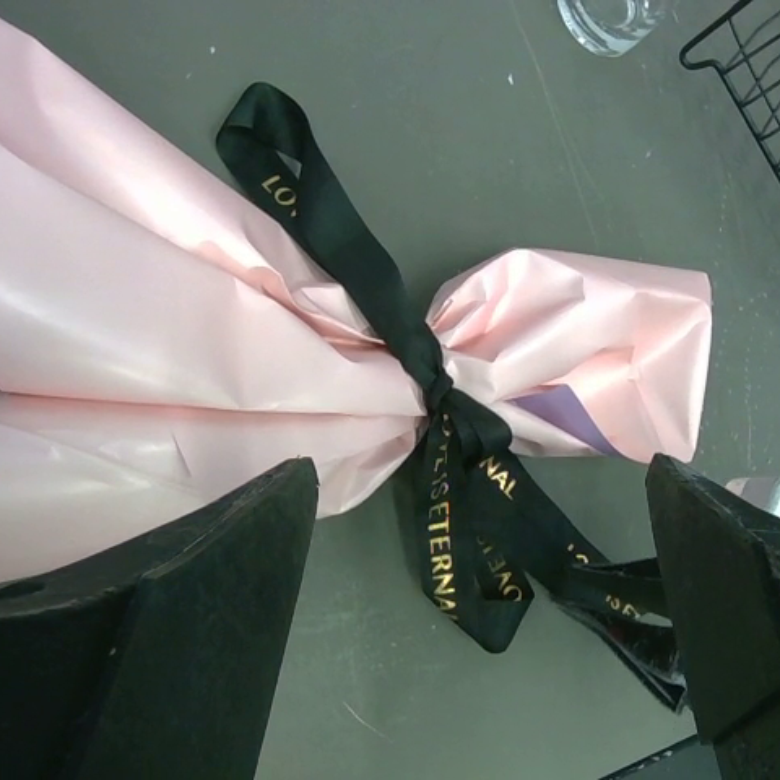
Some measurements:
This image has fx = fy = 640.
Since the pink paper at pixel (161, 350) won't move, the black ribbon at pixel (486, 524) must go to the left in the image to meet it.
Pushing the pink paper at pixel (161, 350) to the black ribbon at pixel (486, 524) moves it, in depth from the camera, farther
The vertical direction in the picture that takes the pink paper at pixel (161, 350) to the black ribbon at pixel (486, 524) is down.
